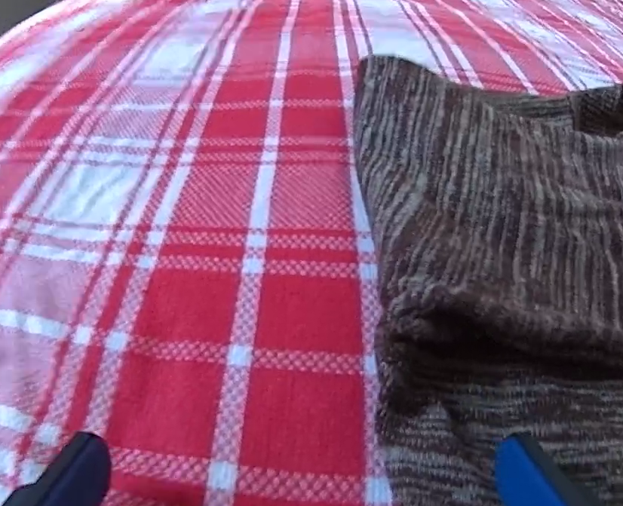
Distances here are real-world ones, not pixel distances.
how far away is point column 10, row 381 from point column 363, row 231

It comes to 13.7 cm.

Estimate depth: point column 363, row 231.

It's roughly 17.4 cm from the lens.

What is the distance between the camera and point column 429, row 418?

The camera is 11.3 cm from point column 429, row 418.

